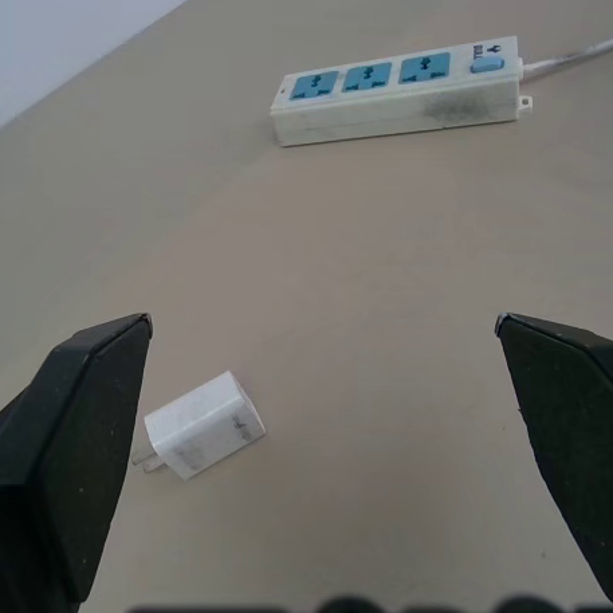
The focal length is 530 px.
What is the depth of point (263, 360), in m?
0.283
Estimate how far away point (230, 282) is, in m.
0.330
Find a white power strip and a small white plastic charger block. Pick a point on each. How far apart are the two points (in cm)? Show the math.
White power strip: at (462, 83), depth ≈ 33.4 cm
Small white plastic charger block: at (213, 419), depth ≈ 22.7 cm
Offset across the image ≈ 23.7 cm
Depth offset = 33.4 − 22.7 = 10.7 cm
Straight-line distance = √(offset across the image² + depth offset²) = √(23.7² + 10.7²) = 26.0 cm
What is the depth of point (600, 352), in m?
0.074
